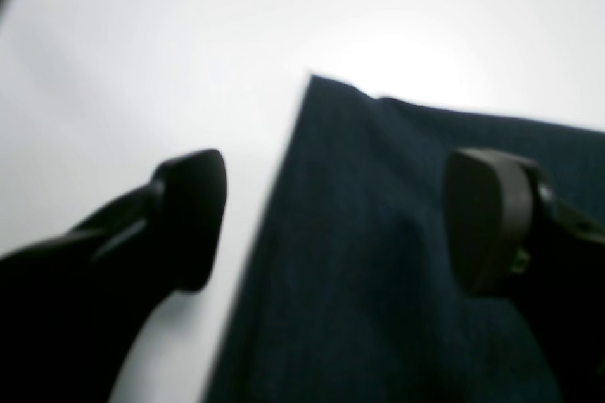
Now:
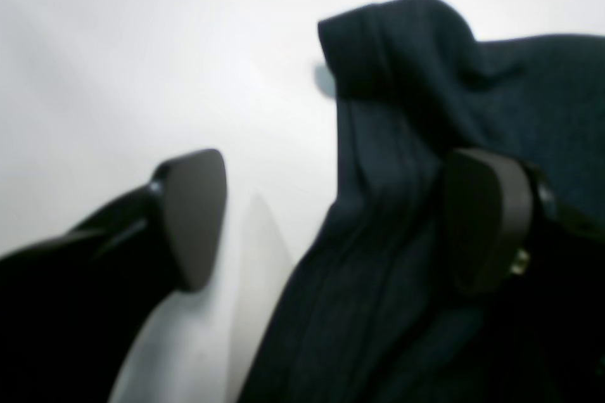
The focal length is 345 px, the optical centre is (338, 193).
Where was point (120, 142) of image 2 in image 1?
[147, 162]
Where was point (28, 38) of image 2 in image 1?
[44, 52]
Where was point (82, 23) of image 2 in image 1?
[105, 43]
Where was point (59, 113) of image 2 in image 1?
[79, 130]
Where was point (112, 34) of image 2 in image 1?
[138, 58]
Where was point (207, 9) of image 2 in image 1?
[235, 46]
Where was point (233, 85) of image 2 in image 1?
[260, 116]
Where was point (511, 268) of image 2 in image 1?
on the gripper
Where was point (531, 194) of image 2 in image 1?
on the gripper
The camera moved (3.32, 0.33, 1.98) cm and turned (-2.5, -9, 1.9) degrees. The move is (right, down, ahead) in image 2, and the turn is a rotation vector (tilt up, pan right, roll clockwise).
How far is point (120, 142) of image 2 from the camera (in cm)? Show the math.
Match in image 1: (147, 162)
Lens distortion: small
Corrected for the turn = (147, 162) rotated by (2.5, 9, -1.9) degrees = (211, 155)
Shift in x = 211 - 120 = 91 px
Pixels from centre = 211 - 338 = -127 px
Depth = (focal length * move right - pixels from centre * move ahead) / shift = (345 * 3.32 - (-127) * 1.98) / 91 = (1145.4 - (-251.46)) / 91 = 1396.86 / 91 = 15.4 cm
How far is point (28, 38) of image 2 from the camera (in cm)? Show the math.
Match in image 1: (44, 52)
Lens distortion: small
Corrected for the turn = (44, 52) rotated by (2.5, 9, -1.9) degrees = (119, 59)
Shift in x = 119 - 28 = 91 px
Pixels from centre = 119 - 338 = -219 px
Depth = (focal length * move right - pixels from centre * move ahead) / shift = (345 * 3.32 - (-219) * 1.98) / 91 = (1145.4 - (-433.62)) / 91 = 1579.02 / 91 = 17.4 cm
